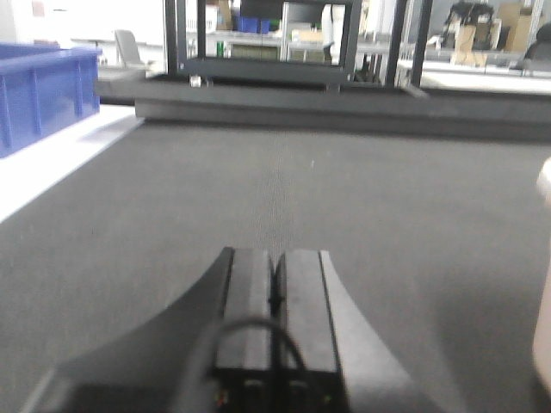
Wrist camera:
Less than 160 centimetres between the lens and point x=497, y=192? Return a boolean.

True

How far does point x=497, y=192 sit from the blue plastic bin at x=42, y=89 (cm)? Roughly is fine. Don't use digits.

Eighty-one centimetres.

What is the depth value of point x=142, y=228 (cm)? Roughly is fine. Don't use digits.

Forty-eight centimetres.

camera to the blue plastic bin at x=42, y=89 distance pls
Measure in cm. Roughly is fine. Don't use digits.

Eighty-one centimetres.

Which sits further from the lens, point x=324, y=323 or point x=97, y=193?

Point x=97, y=193.

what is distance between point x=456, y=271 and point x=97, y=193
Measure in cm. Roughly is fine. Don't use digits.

Forty-five centimetres.

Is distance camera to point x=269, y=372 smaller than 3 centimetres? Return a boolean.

False

